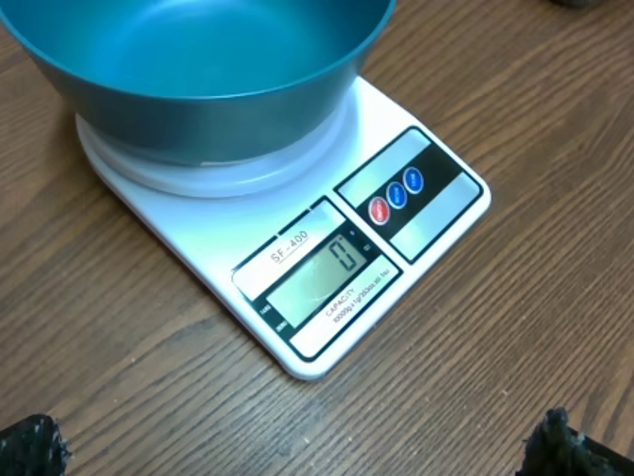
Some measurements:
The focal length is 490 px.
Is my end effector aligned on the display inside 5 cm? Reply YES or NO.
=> YES
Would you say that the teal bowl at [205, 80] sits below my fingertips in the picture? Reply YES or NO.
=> NO
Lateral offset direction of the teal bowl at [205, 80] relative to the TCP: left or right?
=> left
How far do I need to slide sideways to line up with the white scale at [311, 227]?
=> right by 0.5 cm
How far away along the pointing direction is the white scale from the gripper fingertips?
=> approx. 15.4 cm
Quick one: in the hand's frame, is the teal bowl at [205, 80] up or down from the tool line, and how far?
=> up by 5.1 cm
